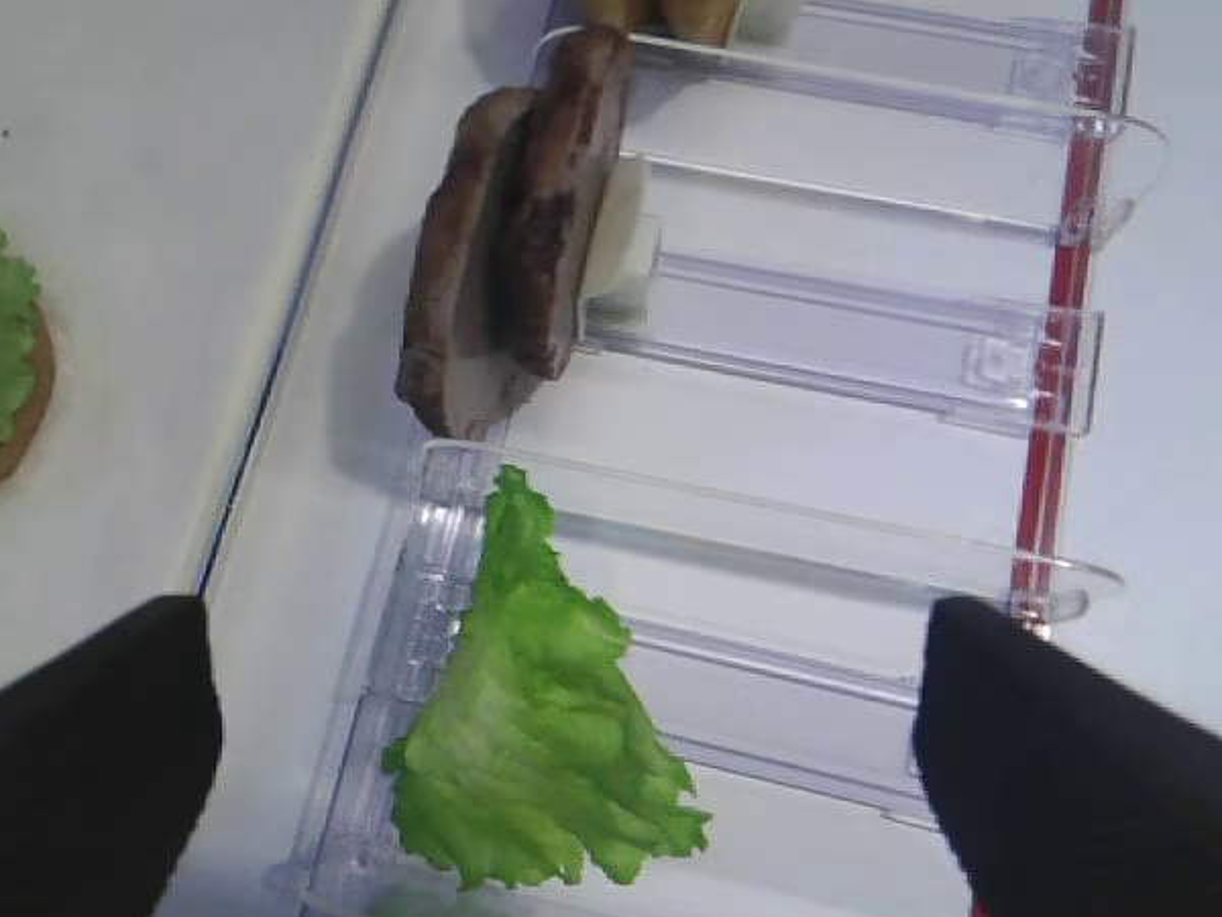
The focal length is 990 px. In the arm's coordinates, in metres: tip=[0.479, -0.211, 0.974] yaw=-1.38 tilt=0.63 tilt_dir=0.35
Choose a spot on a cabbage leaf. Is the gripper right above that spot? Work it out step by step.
Cabbage leaf: at (540, 740)
Where the gripper would land: (616, 708)
Offset right in the picture ≈ -0.018 m
Offset up in the picture ≈ -0.008 m
Picture right, in the arm's axes = (cos(yaw), sin(yaw)) = (cos(-1.38), sin(-1.38)) = (0.190, -0.982)
Picture up, in the arm's axes = (-sin(yaw), cos(yaw)) = (0.982, 0.190)
Move = offset right × picture right + offset up × picture up = -0.018 × (0.190, -0.982) + (-0.008) × (0.982, 0.190) = (-0.011, 0.016) m
New position = tip + move = (0.479, -0.211) + (-0.011, 0.016) = (0.468, -0.195) m
Length of the move = √((-0.011)² + 0.016²) = 0.019 m
Lined up (within 0.02 m)? 0.019 < 0.02, so yes
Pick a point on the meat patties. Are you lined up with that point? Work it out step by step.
Meat patties: at (512, 259)
Where the gripper would land: (616, 708)
Offset right in the picture ≈ -0.024 m
Offset up in the picture ≈ 0.098 m
Picture right, in the arm's axes = (cos(yaw), sin(yaw)) = (cos(-1.38), sin(-1.38)) = (0.190, -0.982)
Picture up, in the arm's axes = (-sin(yaw), cos(yaw)) = (0.982, 0.190)
Move = offset right × picture right + offset up × picture up = -0.024 × (0.190, -0.982) + 0.098 × (0.982, 0.190) = (0.092, 0.042) m
New position = tip + move = (0.479, -0.211) + (0.092, 0.042) = (0.571, -0.169) m
Length of the move = √(0.092² + 0.042²) = 0.101 m
Lined up (within 0.02 m)? 0.101 ≥ 0.02, so no
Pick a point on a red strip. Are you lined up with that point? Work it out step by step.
Red strip: at (1053, 392)
Where the gripper would land: (616, 708)
Offset right in the picture ≈ 0.123 m
Offset up in the picture ≈ 0.090 m
Picture right, in the arm's axes = (cos(yaw), sin(yaw)) = (cos(-1.38), sin(-1.38)) = (0.190, -0.982)
Picture up, in the arm's axes = (-sin(yaw), cos(yaw)) = (0.982, 0.190)
Move = offset right × picture right + offset up × picture up = 0.123 × (0.190, -0.982) + 0.090 × (0.982, 0.190) = (0.112, -0.104) m
New position = tip + move = (0.479, -0.211) + (0.112, -0.104) = (0.591, -0.315) m
Length of the move = √(0.112² + (-0.104)²) = 0.153 m
Lined up (within 0.02 m)? 0.153 ≥ 0.02, so no
